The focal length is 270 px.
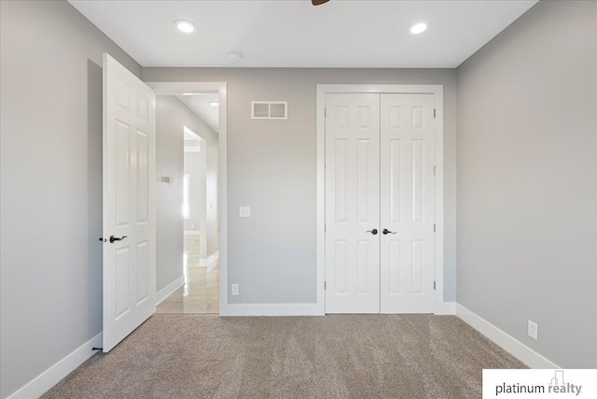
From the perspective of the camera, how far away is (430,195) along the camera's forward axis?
2.97 metres

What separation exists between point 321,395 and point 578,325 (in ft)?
5.59

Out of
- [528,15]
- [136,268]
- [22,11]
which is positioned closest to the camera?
[22,11]

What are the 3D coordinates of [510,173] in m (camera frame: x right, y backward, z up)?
(1.77, -2.22, 0.22)

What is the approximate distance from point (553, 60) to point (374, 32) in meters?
1.29

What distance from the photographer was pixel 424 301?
2.96 metres

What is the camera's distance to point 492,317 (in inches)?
95.6

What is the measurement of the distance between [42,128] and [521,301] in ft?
12.2

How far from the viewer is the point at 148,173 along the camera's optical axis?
9.24 ft

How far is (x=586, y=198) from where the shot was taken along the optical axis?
1647mm

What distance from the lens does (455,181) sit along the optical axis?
2963 millimetres

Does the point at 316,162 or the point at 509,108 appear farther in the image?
the point at 316,162

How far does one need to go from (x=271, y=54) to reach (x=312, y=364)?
2816 millimetres

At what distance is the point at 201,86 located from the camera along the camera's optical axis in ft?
9.58

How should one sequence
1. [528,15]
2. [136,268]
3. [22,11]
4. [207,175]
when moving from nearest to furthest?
1. [22,11]
2. [528,15]
3. [136,268]
4. [207,175]

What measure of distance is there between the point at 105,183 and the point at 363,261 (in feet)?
8.39

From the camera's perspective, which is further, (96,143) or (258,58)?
(258,58)

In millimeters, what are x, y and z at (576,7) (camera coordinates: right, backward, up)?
(1776, -1703, 1230)

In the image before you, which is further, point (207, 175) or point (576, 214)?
point (207, 175)

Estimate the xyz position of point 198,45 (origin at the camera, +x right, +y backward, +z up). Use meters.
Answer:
(-0.94, -2.50, 1.44)

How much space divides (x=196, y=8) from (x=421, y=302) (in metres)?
3.49

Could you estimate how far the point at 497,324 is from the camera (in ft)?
7.79

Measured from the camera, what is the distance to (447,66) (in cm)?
292
